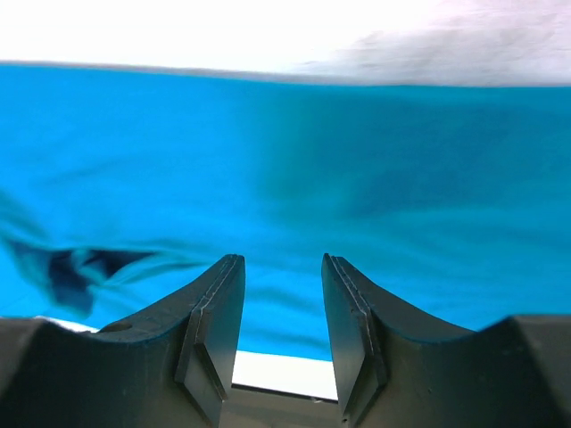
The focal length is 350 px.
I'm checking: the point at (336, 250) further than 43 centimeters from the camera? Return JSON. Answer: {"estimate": false}
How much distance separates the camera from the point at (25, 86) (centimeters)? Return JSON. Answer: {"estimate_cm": 15.5}
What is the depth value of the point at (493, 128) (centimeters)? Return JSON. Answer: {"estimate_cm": 12.8}
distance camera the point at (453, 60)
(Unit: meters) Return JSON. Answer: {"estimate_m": 0.116}
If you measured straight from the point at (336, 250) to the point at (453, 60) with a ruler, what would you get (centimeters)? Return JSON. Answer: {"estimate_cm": 10.2}
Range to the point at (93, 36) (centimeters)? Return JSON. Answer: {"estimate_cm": 13.5}
